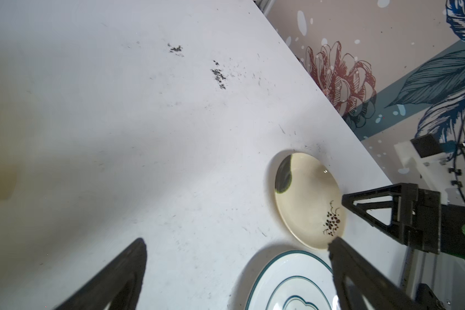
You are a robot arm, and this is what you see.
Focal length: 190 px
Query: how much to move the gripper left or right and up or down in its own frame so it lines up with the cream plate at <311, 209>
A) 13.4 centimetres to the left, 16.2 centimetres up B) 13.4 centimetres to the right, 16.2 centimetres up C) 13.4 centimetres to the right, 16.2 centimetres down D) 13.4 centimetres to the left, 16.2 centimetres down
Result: C
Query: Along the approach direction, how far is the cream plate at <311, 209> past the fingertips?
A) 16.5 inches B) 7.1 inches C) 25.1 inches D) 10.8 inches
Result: B
